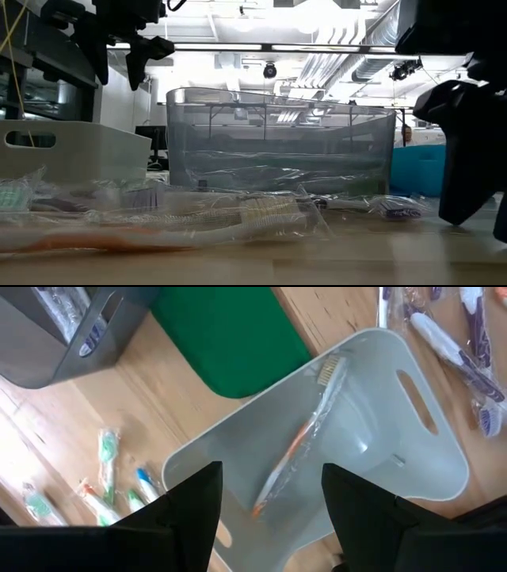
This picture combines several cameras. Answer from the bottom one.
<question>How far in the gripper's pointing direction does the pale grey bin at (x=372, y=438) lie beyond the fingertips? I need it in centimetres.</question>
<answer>About 14.1 cm.</answer>
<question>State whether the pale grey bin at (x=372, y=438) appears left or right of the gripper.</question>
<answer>Right.</answer>
